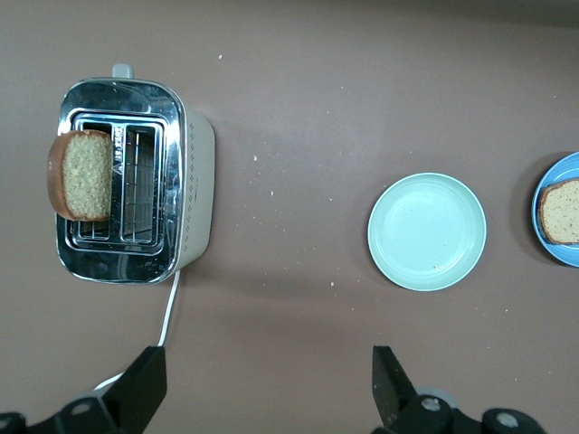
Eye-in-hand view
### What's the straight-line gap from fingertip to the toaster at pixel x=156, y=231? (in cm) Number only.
30.5

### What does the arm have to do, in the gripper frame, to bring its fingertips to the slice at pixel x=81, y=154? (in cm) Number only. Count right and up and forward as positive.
-22.7, 11.7, 23.8

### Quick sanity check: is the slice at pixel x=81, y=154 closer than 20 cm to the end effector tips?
no

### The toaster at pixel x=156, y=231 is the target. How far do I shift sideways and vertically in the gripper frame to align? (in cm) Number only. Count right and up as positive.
-15.5, 2.7

